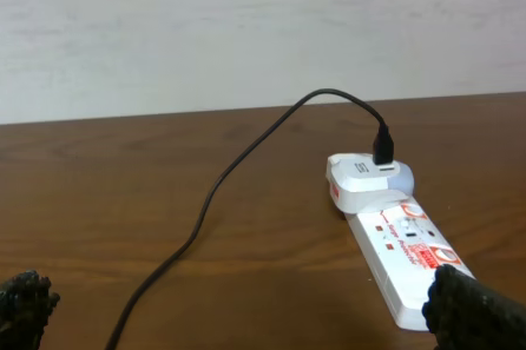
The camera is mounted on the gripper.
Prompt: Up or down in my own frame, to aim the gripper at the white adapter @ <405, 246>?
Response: You'd move down.

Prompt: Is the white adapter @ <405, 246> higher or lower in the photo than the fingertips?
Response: The white adapter @ <405, 246> is higher in the photo.

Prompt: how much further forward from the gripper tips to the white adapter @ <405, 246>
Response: The white adapter @ <405, 246> is 176 millimetres ahead.

